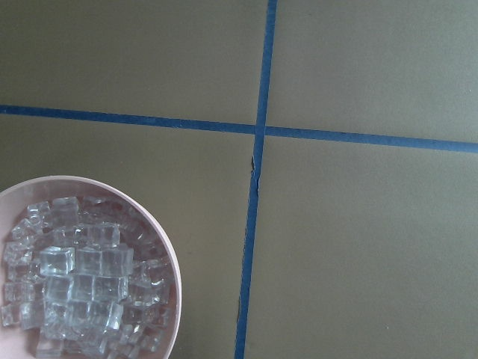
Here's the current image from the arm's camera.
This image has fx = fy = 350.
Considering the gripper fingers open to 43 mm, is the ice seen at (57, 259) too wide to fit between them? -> No
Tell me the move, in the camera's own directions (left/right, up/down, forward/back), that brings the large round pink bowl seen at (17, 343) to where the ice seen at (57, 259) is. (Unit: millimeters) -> Right 45 mm, up 84 mm, back 11 mm
